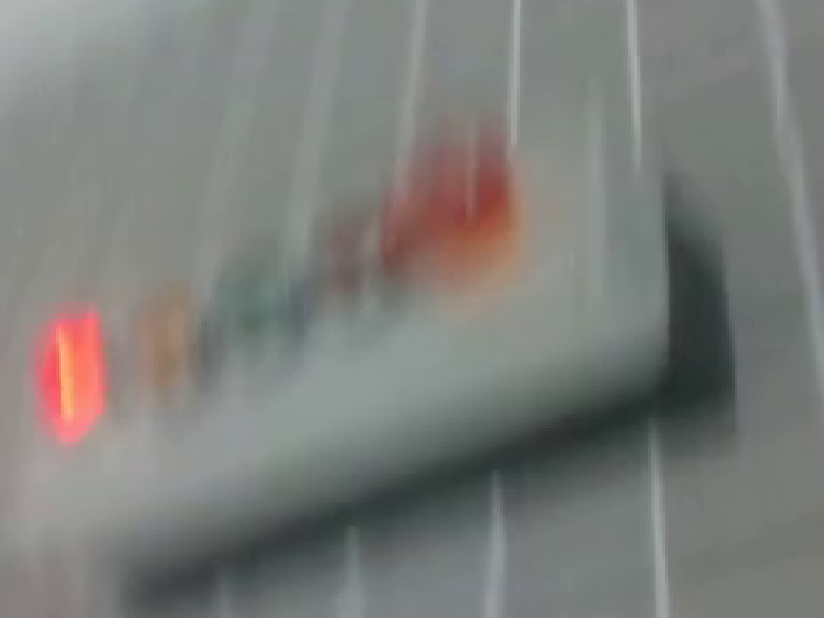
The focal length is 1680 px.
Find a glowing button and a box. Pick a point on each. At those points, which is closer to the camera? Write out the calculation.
Glowing button: pixel (68, 370), depth: about 48.7 cm
Box: pixel (412, 404), depth: about 43.6 cm
Depths: 43.6 < 48.7
Closer to the camera: box
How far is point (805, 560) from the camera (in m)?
0.381
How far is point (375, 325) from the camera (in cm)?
42.7
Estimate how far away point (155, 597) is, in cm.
52.2
